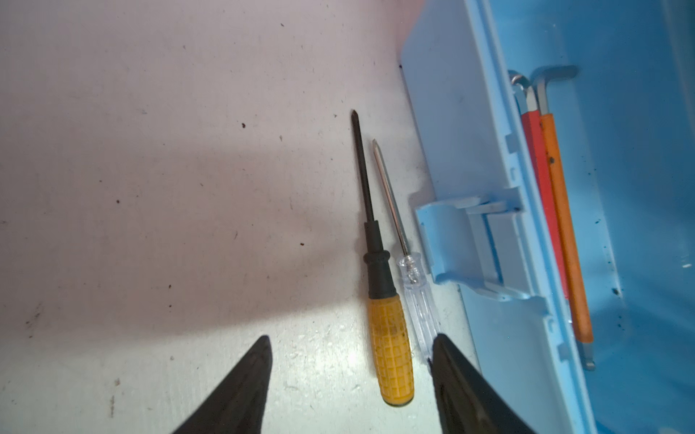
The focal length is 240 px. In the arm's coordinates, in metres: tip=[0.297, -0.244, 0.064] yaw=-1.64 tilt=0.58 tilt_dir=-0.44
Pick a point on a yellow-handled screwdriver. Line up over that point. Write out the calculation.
Yellow-handled screwdriver: pixel (391, 349)
Where the gripper would land: (326, 309)
Offset right in the picture ~ 0.033 m
Offset up in the picture ~ -0.017 m
Picture right, in the arm's axes = (cos(yaw), sin(yaw)) = (cos(-1.64), sin(-1.64)) = (-0.069, -0.998)
Picture up, in the arm's axes = (-sin(yaw), cos(yaw)) = (0.998, -0.069)
Move = offset right * picture right + offset up * picture up = 0.033 * (-0.069, -0.998) + (-0.017) * (0.998, -0.069) = (-0.019, -0.032) m
Target = tip + move = (0.297, -0.244) + (-0.019, -0.032) = (0.278, -0.276) m
Distance to move = sqrt((-0.019)**2 + (-0.032)**2) = 0.037 m
Lined up before moving (within 0.02 m)? 0.037 >= 0.02, so no
